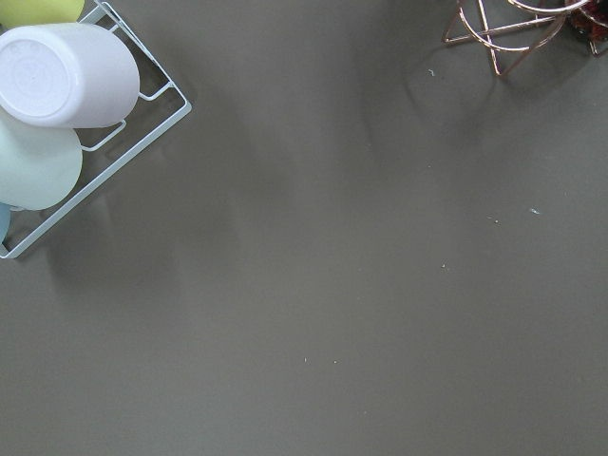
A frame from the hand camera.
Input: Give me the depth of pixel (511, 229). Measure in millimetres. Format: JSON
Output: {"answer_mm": 396}
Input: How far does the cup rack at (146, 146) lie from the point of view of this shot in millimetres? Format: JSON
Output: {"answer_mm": 422}
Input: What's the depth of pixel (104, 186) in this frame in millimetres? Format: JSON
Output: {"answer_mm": 423}
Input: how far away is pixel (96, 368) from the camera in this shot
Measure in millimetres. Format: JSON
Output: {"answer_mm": 417}
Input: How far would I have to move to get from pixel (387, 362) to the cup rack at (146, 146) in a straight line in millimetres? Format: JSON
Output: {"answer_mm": 302}
